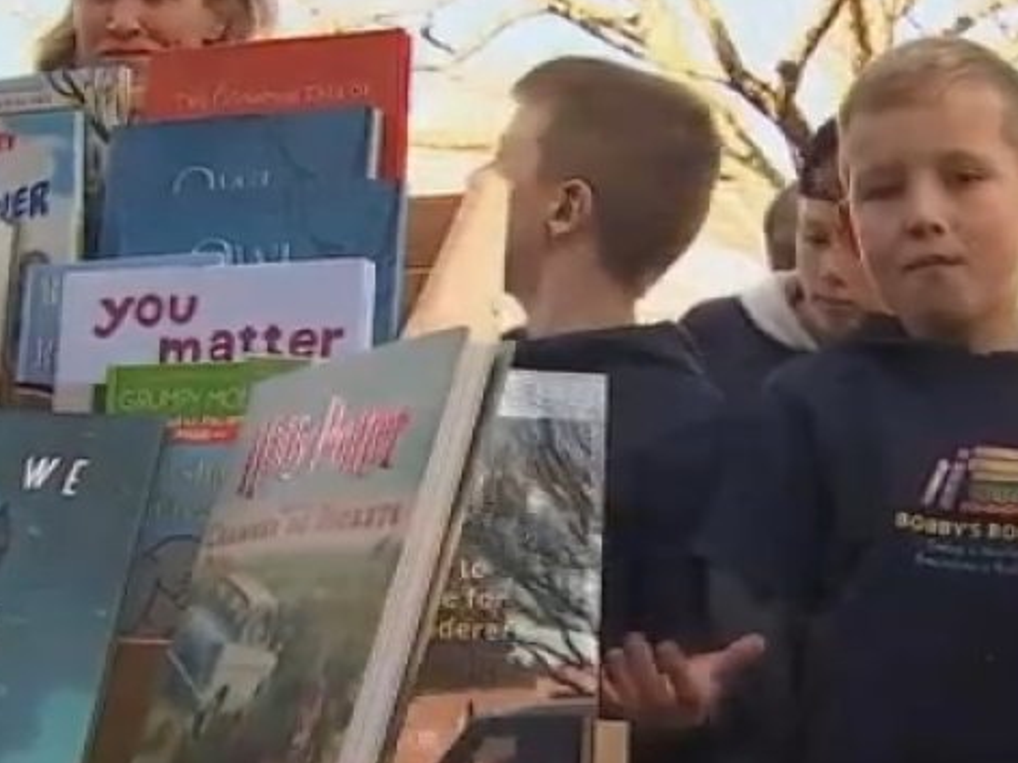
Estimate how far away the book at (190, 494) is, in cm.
157.4
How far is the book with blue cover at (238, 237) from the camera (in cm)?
170.5
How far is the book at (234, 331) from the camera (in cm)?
165.1
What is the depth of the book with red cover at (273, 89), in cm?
175.6
